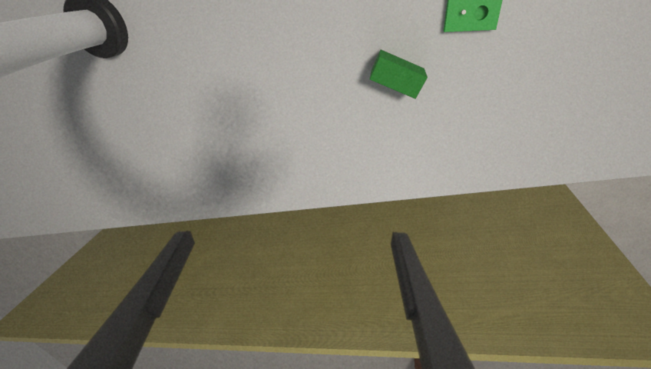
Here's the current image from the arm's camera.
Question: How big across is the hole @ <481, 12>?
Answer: 1.6 cm

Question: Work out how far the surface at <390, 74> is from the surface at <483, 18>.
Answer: 13.1 cm

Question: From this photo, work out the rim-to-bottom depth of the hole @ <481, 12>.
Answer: 0.9 cm

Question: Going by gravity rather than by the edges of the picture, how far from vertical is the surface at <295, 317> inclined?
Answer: 0 deg

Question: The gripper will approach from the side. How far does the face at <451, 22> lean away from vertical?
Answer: 90 deg

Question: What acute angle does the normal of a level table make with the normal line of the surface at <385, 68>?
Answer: 0 deg

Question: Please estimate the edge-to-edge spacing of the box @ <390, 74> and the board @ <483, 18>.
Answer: 5.1 cm

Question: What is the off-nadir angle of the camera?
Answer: 36 deg

